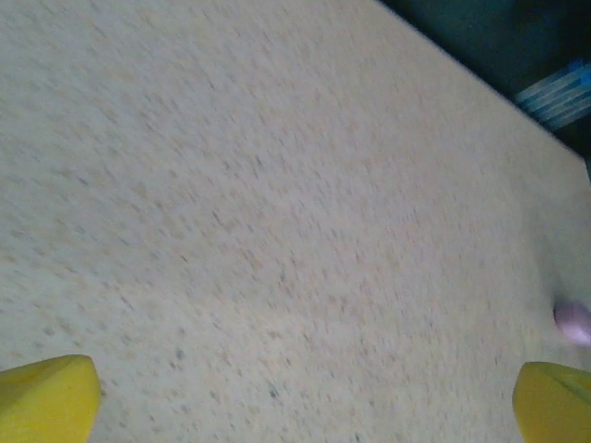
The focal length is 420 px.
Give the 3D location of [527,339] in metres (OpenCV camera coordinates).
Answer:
(0.250, 0.127, 0.444)

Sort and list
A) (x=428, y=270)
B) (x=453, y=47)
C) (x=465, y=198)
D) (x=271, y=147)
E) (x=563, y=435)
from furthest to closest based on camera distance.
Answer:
1. (x=453, y=47)
2. (x=465, y=198)
3. (x=428, y=270)
4. (x=271, y=147)
5. (x=563, y=435)

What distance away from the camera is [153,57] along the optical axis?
0.276 meters

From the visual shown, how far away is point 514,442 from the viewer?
0.374 meters

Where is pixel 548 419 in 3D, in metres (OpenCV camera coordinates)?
(0.049, 0.038, 0.080)

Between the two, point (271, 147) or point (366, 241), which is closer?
point (271, 147)

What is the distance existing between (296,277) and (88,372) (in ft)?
0.672

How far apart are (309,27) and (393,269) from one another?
0.761 feet

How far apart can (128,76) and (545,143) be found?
643 mm

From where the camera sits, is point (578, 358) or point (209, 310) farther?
point (578, 358)

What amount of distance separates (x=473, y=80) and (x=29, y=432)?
621mm

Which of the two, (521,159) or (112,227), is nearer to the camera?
(112,227)

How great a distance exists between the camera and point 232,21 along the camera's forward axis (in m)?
0.330

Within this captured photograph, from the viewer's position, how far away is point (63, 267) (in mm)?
206

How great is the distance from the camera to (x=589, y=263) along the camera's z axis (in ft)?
2.032

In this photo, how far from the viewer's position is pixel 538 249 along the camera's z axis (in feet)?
1.735

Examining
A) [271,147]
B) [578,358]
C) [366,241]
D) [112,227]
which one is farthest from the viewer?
[578,358]

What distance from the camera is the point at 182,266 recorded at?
24.3 centimetres

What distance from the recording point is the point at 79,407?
8.6 cm

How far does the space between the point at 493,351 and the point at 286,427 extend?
24.6 centimetres

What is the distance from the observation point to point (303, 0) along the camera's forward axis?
39.5 cm

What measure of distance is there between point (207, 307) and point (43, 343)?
84mm

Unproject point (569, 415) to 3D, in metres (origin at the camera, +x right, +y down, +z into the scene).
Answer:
(0.049, 0.035, 0.074)
